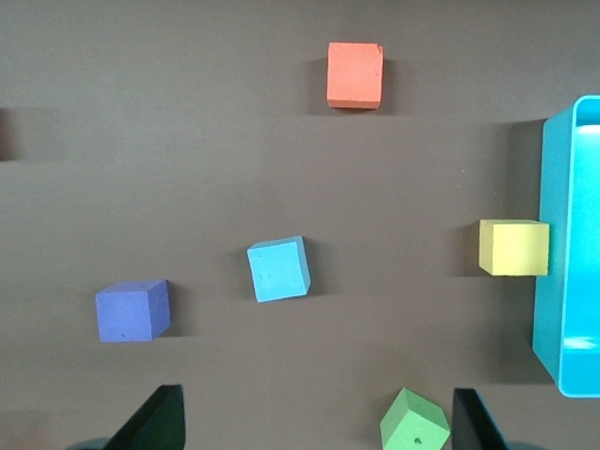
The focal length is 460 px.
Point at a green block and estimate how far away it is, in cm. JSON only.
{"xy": [413, 425], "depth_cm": 54.4}
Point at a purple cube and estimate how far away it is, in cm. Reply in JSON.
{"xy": [132, 307], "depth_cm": 53.2}
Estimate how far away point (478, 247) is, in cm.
57.9
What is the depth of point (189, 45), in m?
0.55
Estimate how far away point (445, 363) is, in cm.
59.7
